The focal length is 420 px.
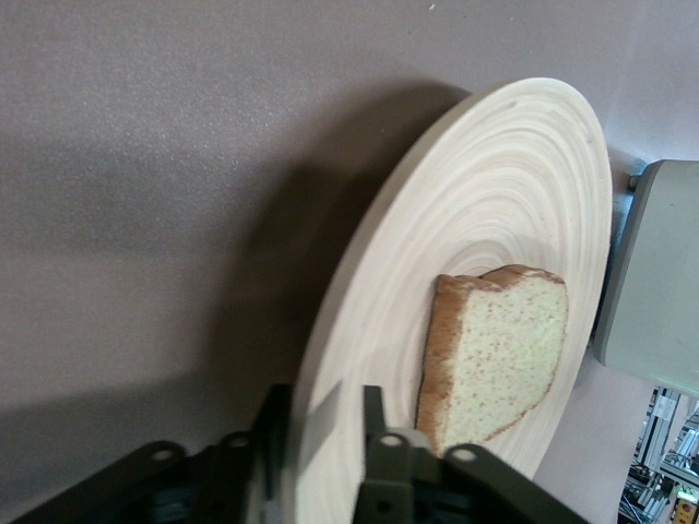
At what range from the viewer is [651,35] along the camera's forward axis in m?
0.41

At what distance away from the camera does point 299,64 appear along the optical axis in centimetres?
15.2

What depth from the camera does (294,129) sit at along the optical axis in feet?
0.51

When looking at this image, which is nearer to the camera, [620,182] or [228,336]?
[228,336]

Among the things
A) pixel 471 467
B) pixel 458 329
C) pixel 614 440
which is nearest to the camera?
pixel 471 467

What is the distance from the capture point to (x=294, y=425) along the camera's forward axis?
13.6 centimetres

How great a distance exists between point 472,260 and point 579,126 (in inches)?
4.05

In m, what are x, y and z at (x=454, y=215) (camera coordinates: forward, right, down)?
(0.211, 0.051, -0.026)

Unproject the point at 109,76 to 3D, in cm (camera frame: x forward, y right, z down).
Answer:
(11.3, -6.6, -5.1)

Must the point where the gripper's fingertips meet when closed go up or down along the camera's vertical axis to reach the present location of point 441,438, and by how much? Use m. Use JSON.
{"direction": "down", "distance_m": 0.032}

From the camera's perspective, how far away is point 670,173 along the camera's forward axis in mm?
443

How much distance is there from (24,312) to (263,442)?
0.243 feet

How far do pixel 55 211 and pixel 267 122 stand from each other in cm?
7.1

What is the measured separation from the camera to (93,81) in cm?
11.1

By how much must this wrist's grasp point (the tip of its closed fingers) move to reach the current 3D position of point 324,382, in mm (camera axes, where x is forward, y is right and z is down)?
(-27, 1, -25)

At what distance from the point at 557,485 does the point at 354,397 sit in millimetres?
527

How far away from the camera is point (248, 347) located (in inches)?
6.51

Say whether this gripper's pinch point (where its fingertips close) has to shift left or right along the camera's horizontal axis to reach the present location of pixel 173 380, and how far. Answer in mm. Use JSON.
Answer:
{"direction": "left", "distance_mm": 52}

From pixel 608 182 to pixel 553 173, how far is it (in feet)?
0.26

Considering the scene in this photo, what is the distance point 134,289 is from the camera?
131 millimetres

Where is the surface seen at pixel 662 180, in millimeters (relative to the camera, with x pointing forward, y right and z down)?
(443, 327, -91)

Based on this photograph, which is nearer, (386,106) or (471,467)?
(471,467)

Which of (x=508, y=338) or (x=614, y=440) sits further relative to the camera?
(x=614, y=440)

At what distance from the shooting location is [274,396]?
150 mm

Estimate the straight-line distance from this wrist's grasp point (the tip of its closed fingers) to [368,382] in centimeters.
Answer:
3.4

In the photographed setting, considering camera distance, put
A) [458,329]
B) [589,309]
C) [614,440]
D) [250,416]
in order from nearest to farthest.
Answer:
[250,416]
[458,329]
[589,309]
[614,440]

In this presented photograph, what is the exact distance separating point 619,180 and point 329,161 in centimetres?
40.3
